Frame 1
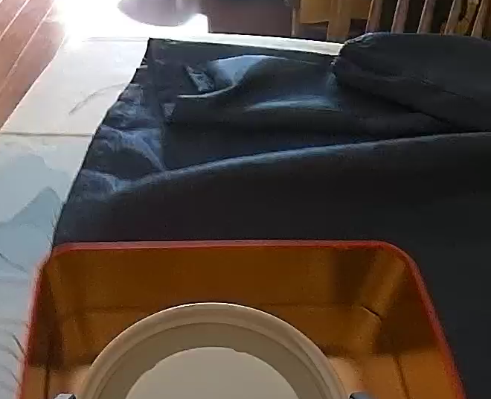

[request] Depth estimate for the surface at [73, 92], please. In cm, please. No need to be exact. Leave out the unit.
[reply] 46
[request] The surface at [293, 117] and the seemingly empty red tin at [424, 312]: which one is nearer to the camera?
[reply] seemingly empty red tin at [424, 312]
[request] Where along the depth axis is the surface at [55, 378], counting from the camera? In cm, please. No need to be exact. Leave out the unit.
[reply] 26
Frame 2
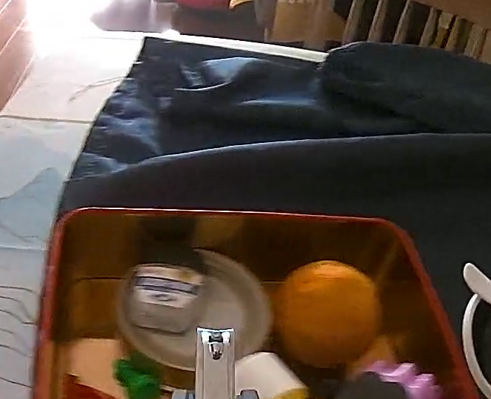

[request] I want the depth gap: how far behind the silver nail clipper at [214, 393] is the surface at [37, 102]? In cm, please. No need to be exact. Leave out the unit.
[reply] 31
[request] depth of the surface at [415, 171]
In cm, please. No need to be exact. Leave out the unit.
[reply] 40
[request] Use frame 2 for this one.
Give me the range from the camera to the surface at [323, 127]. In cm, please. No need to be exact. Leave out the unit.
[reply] 47
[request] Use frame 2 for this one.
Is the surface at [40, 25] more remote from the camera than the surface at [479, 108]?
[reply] Yes.
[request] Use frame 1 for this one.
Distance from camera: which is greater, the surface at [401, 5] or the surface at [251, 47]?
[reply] surface at [401, 5]
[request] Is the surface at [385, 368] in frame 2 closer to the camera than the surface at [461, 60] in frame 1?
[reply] Yes.
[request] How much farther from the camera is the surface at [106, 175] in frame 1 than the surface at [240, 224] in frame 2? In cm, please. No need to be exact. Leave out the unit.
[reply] 9
